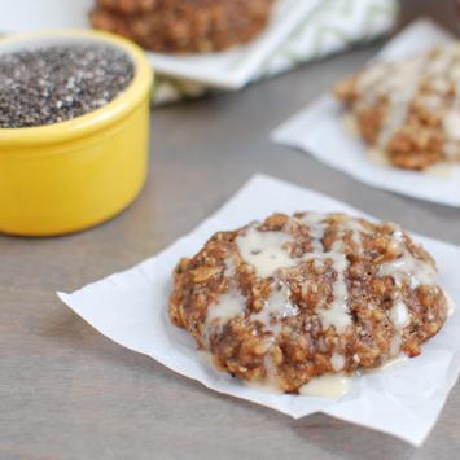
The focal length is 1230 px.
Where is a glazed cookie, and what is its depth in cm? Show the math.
Location: (309, 298)
Endpoints: (169, 306), (443, 293)
Size in the image = sqrt((443 - 169)**2 + (306 - 293)**2) = 274 px
Real size ~ 7.4 cm
Depth = focal length * real size / size in the image = 1230 * 7.4 / 274 = 33.2 cm
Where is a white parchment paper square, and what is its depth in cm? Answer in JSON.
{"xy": [372, 393], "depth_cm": 32.3}
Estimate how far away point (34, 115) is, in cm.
35.7
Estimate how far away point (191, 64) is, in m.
0.44
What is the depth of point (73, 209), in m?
0.37
